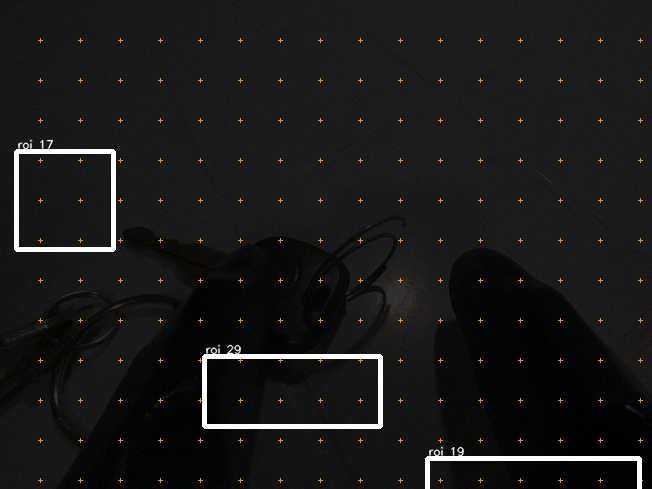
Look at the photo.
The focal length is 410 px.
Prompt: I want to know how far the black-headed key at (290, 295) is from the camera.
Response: 4.3 in

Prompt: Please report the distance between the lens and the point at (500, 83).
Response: 7.6 in

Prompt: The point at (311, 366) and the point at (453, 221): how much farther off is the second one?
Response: 1.2 in

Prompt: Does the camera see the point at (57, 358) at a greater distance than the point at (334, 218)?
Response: Nope

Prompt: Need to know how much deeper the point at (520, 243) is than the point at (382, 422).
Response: 1.3 in

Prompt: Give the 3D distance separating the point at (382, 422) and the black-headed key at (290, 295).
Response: 1.5 in

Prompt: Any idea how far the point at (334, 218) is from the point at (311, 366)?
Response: 2.1 in

